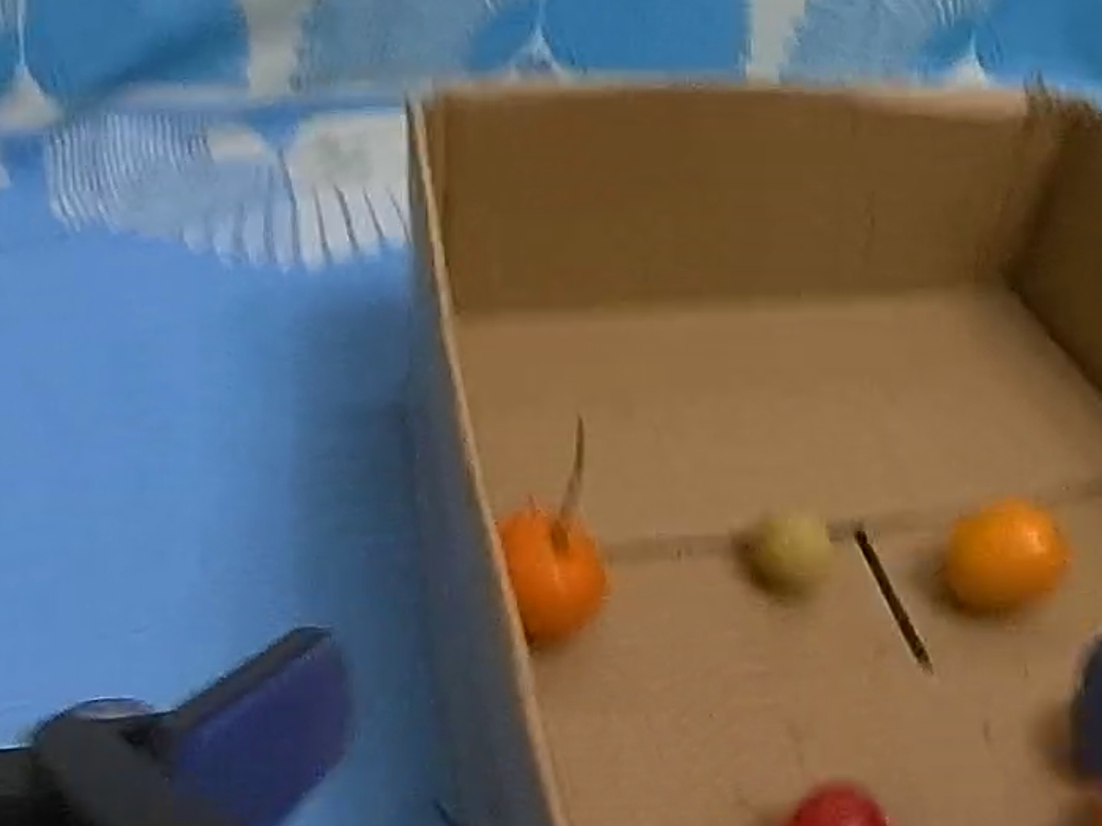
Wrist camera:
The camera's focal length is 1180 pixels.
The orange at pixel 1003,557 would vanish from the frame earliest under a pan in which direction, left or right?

left

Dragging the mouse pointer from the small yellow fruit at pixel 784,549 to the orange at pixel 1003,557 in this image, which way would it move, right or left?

right

